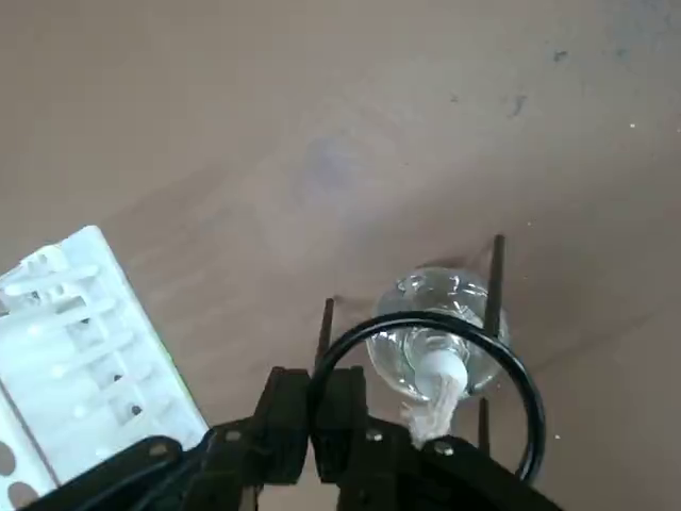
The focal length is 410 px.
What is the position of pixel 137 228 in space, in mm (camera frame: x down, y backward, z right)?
(-23, -299, -150)

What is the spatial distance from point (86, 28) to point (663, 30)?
0.359 meters

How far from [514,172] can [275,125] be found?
15.4 centimetres

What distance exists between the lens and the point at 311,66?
260 mm

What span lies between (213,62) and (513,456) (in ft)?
1.089

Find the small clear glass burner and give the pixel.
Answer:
(437,343)

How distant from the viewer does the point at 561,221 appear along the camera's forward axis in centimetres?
24.9

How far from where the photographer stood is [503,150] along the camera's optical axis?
24.9cm

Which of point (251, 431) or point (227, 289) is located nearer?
point (251, 431)

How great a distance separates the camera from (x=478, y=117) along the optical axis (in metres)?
0.248

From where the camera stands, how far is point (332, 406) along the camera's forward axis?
12.0cm

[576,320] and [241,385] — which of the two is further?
[241,385]

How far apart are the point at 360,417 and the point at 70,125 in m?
0.307

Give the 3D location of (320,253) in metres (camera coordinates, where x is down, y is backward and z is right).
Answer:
(-0.004, -0.278, -0.015)

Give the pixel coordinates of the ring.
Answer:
[534, 410]

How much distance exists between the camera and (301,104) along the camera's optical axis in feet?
0.869

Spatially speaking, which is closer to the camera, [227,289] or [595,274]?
[595,274]

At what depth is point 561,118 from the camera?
0.788ft

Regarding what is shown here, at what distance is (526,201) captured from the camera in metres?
0.251
